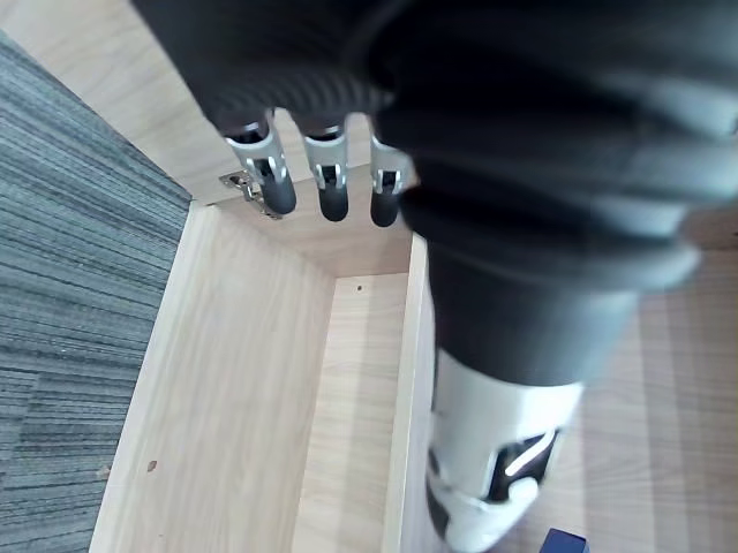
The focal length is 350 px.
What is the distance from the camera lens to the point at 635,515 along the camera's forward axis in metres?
0.471

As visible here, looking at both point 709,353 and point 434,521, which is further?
point 709,353

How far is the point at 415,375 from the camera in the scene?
33.2cm

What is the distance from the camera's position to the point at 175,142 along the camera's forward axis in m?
0.466

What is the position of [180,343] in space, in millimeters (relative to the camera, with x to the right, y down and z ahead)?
(-299, 91, 524)

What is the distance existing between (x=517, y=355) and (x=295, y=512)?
0.799 metres

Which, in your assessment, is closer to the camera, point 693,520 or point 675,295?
point 693,520

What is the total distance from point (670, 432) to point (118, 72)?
2.731 feet

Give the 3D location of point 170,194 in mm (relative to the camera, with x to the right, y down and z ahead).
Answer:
(-349, -151, 585)

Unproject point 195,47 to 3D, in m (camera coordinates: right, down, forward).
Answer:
(-0.032, -0.041, 0.060)

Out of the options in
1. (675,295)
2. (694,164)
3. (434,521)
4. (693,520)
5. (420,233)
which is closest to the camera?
(694,164)

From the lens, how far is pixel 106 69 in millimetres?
386

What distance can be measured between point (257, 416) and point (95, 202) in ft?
1.392

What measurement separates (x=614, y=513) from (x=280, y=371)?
58.1cm

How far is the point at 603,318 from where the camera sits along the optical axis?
0.195ft

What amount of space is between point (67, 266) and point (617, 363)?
31.45 inches

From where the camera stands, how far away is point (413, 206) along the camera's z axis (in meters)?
0.065

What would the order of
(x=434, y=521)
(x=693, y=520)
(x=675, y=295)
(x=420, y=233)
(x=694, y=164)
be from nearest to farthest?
(x=694, y=164)
(x=420, y=233)
(x=434, y=521)
(x=693, y=520)
(x=675, y=295)

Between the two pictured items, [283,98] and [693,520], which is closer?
[283,98]

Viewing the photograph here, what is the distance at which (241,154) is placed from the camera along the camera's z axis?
0.123 meters

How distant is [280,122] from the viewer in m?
0.392

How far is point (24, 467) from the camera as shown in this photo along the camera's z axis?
411mm

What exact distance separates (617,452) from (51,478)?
767mm
